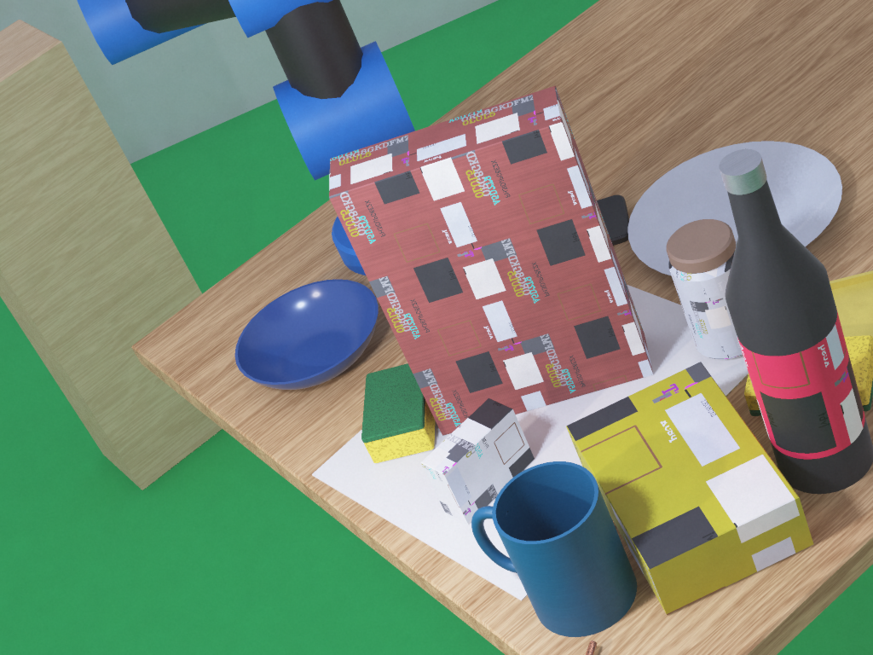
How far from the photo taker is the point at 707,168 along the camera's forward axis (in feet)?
5.613

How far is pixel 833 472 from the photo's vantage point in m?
1.339

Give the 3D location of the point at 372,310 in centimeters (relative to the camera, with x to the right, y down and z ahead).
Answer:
(-6.2, -1.7, 169.5)

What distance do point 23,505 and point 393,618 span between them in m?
0.897

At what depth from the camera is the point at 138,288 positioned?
2975mm

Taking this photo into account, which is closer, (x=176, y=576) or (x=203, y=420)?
(x=176, y=576)

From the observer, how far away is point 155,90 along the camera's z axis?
3992 mm

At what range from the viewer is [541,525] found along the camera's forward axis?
4.463ft

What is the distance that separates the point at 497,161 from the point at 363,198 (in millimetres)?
113

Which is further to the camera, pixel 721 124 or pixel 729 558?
pixel 721 124

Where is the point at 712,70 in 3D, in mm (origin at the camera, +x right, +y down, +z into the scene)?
(297, -277, 1861)

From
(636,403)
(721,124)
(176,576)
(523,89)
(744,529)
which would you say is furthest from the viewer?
(176,576)

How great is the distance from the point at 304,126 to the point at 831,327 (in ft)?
2.024

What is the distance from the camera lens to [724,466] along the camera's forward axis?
1.335m

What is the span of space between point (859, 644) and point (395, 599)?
2.416ft

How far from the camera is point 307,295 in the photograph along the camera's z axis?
68.93 inches

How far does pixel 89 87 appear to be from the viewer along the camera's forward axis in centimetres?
394.9
